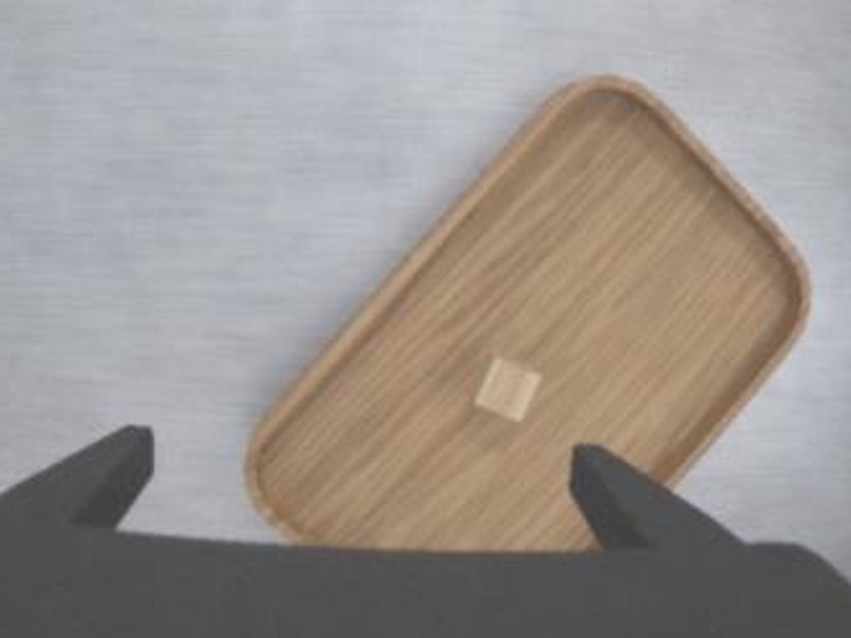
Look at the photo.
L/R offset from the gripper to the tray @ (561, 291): 4 inches right.
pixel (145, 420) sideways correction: 4 inches left.
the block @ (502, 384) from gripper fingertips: 9 inches.
